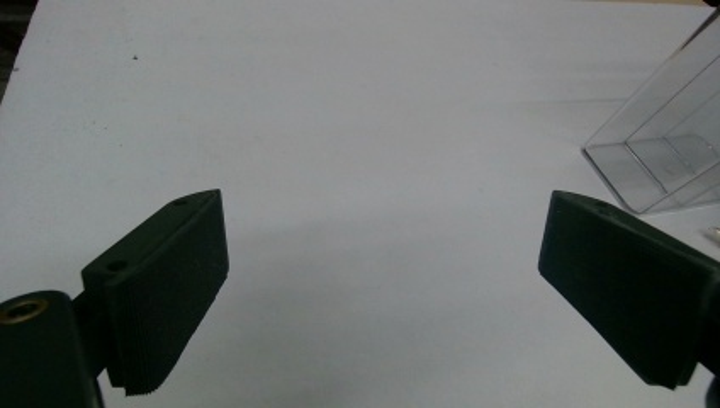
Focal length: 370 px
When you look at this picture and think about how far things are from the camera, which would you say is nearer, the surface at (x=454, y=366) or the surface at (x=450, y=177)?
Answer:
surface at (x=454, y=366)
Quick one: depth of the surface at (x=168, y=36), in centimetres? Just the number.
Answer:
24.7
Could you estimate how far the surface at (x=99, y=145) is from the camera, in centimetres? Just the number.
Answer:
19.1
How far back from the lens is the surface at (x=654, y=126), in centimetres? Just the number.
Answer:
21.2
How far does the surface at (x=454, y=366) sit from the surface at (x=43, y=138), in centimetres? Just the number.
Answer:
23.1
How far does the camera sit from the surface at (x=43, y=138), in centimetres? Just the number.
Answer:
18.7
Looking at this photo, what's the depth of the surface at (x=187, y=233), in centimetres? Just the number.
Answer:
7.7
